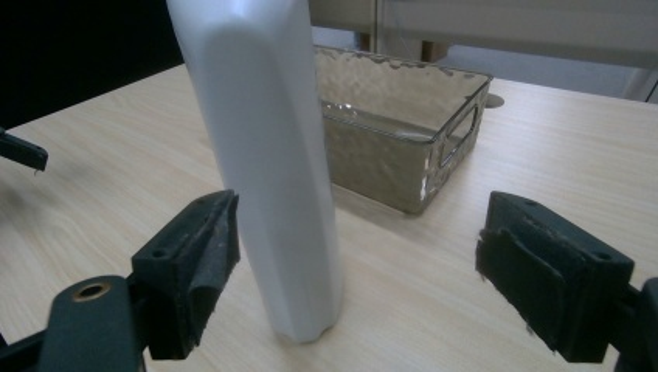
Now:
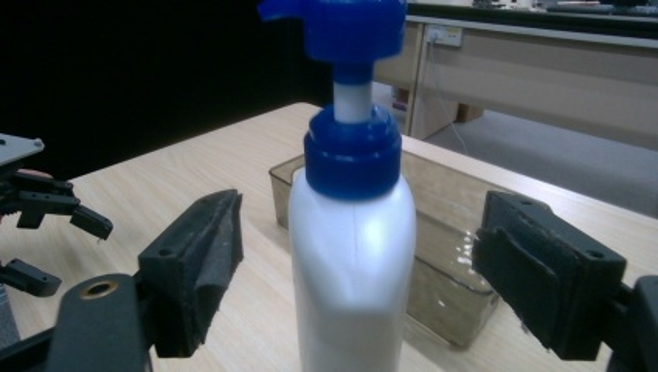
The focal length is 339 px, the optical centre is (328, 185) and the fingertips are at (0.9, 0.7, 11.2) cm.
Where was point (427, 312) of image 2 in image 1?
[379, 187]
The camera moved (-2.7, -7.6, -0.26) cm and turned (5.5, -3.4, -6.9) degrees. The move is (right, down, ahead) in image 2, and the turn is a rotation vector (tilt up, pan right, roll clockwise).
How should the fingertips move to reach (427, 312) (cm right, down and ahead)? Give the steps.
Match in image 1: (379, 187)
Lens distortion: small
Corrected for the turn = (379, 187) rotated by (-5.5, 3.4, 6.9) degrees = (398, 227)
Shift in y = 227 - 312 = -85 px
Pixels from centre = 227 - 185 = 42 px
Depth = (focal length * move down - pixels from centre * move ahead) / shift = (339 * (-7.6) - 42 * (-0.26)) / (-85) = (-2576.4 - (-10.92)) / (-85) = -2565.48 / (-85) = 30.2 cm
Right of the camera = (x - centre x) * depth / focal length = (427 - 328) * 30.2 / 339 = 8.8 cm
Down from the camera = (y - centre y) * depth / focal length = (312 - 185) * 30.2 / 339 = 11.3 cm
From the fingertips = (right, down, depth) - fingertips = (8.8, 11.3, 30.2) - (0.9, 0.7, 11.2) = (7.9, 10.6, 19.0) cm
If I closed now, would that point be between the fingertips? no
